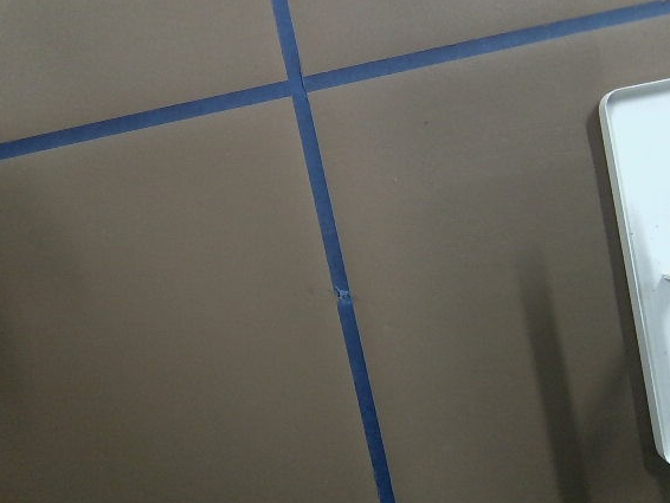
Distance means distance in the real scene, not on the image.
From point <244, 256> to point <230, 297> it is 2.8 cm.
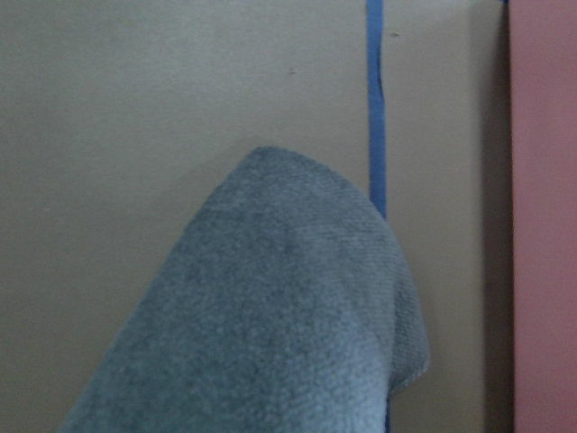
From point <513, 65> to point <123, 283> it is 23.4 cm.
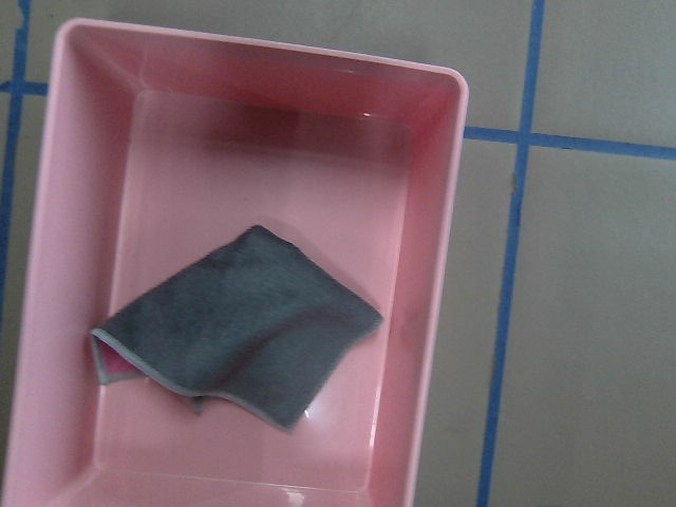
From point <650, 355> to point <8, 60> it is 57.5 cm.
